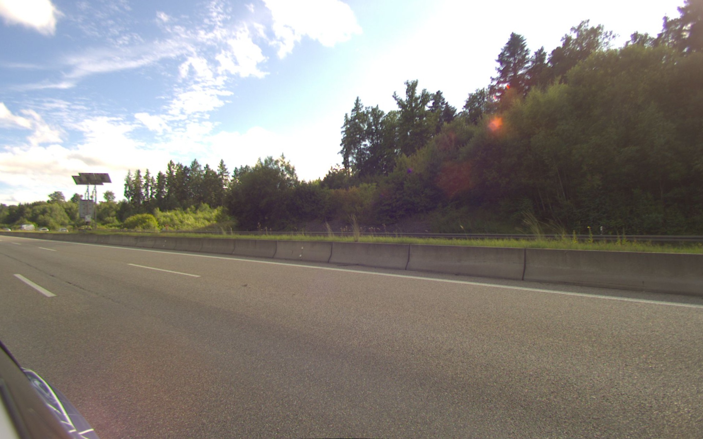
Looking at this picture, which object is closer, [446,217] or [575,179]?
[575,179]

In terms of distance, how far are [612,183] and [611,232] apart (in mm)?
3406

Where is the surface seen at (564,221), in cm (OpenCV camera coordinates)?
(1744, 25, 2919)

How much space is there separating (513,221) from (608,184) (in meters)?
7.84

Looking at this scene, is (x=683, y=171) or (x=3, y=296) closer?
(x=3, y=296)

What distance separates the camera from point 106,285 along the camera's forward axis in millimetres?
9581

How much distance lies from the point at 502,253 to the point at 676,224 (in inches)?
854

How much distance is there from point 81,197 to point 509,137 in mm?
45453

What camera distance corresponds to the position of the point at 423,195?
40216mm

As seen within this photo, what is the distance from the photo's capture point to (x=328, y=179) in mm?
79138

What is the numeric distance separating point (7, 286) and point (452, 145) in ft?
130

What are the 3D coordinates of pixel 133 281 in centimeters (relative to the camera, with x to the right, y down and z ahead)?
(-598, 173, 1026)

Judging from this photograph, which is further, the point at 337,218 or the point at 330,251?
the point at 337,218

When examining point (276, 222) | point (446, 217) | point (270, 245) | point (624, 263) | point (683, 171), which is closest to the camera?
point (624, 263)

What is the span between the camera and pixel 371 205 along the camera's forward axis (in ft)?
138

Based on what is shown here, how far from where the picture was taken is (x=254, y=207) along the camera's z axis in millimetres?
55689

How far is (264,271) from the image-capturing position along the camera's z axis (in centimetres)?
1190

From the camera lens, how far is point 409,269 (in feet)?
37.6

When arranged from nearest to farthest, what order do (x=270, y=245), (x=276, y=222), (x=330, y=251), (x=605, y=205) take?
(x=330, y=251) < (x=270, y=245) < (x=605, y=205) < (x=276, y=222)

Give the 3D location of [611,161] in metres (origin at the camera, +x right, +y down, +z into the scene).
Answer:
(18.37, -3.81, 25.26)

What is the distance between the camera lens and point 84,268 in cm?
1377

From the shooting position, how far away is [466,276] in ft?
32.7

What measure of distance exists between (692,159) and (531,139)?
31.8 feet
